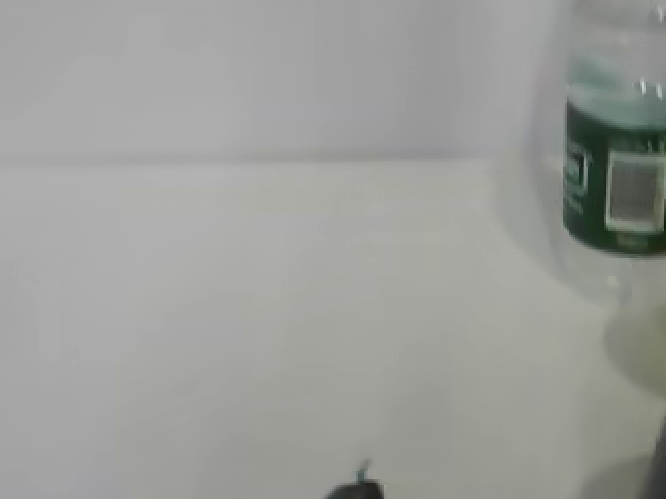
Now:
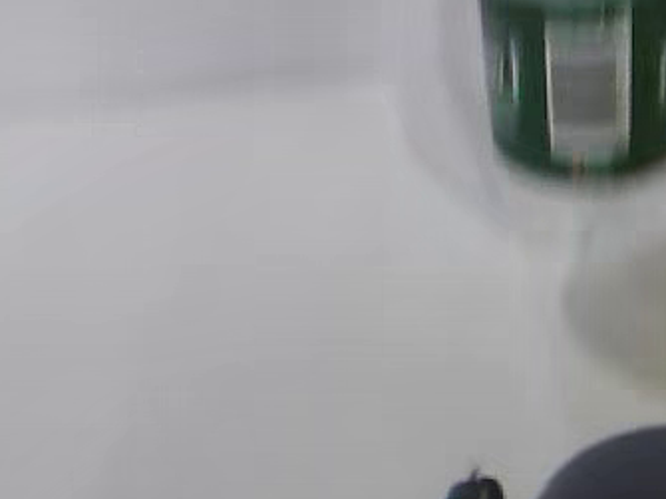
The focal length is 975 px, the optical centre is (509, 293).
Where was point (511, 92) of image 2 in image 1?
[581, 192]
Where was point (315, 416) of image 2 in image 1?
[428, 398]
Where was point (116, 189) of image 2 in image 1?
[281, 229]
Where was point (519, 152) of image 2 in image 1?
[582, 231]
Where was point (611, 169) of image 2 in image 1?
[646, 251]
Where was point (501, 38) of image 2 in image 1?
[578, 155]
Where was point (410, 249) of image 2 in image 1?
[496, 292]
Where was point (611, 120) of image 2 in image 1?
[650, 220]
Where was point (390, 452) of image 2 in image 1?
[479, 426]
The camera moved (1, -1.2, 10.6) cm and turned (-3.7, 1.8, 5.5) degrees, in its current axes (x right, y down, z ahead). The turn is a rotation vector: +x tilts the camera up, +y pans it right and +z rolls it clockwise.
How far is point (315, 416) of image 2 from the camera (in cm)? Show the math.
Match in image 1: (428, 398)
Lens distortion: small
Without the rotation = (428, 398) rotated by (3.7, -1.8, -5.5) degrees = (405, 344)
Parallax in x = 405 − 315 = 90 px
Pixels from centre = 405 − 509 = -104 px
Depth = (focal length × move right − pixels from centre × move ahead) ÷ parallax = (975 × 1 − (-104) × 10.6) ÷ 90 = (975 − (-1102.4)) ÷ 90 = 2077.4 ÷ 90 = 23.1 cm
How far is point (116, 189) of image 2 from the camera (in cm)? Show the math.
Match in image 1: (281, 229)
Lens distortion: small
Without the rotation = (281, 229) rotated by (3.7, -1.8, -5.5) degrees = (239, 189)
Parallax in x = 239 − 116 = 123 px
Pixels from centre = 239 − 509 = -270 px
Depth = (focal length × move right − pixels from centre × move ahead) ÷ parallax = (975 × 1 − (-270) × 10.6) ÷ 123 = (975 − (-2862)) ÷ 123 = 3837 ÷ 123 = 31.2 cm
